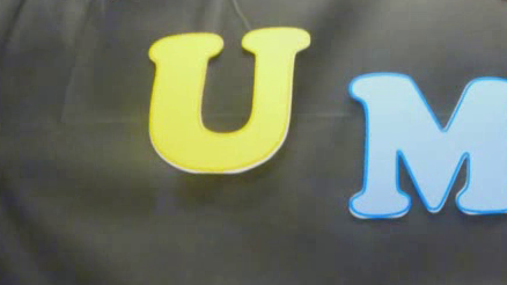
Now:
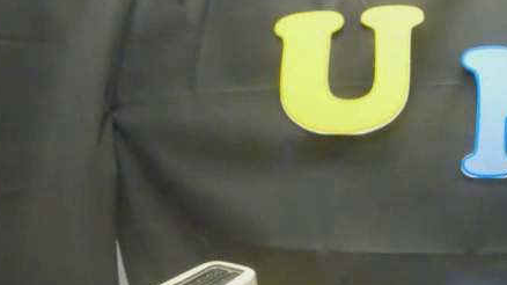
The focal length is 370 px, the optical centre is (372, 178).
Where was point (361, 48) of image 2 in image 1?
[240, 74]
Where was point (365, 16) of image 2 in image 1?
[246, 40]
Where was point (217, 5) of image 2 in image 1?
[94, 25]
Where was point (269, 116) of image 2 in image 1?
[138, 151]
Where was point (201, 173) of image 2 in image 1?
[69, 214]
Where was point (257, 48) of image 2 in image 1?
[129, 74]
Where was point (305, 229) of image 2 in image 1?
[179, 280]
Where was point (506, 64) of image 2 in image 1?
[397, 92]
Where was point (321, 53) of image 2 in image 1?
[196, 81]
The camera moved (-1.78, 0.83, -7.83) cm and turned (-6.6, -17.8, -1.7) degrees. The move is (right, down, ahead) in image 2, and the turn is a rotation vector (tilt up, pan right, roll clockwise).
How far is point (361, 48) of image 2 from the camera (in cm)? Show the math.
Match in image 1: (240, 74)
Lens distortion: too large to triangulate
Depth by eye ≈ 77.3 cm
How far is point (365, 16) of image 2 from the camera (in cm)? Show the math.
Match in image 1: (246, 40)
Lens distortion: too large to triangulate
Depth by eye ≈ 75.0 cm
